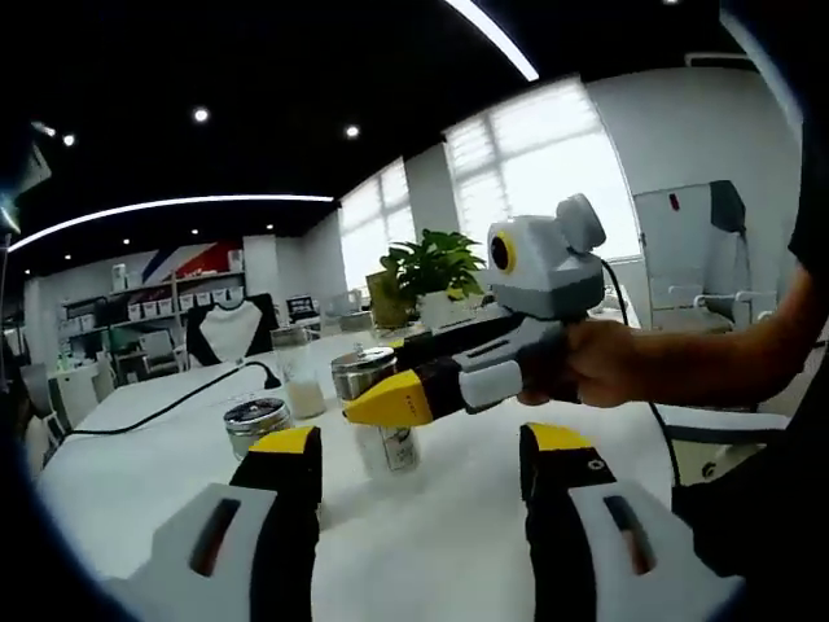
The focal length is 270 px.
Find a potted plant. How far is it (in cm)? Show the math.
Location: (433, 271)
Edges: (394, 294), (480, 258)
Size in the image = sqrt((480 - 394)^2 + (294 - 258)^2) = 93 px
Real size ≈ 34.7 cm
Distance from the camera = focal length * real size / size in the image = 270 * 34.7 / 93 = 100.7 cm
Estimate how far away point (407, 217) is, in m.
3.255
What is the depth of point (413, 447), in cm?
16.7
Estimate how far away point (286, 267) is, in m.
4.914
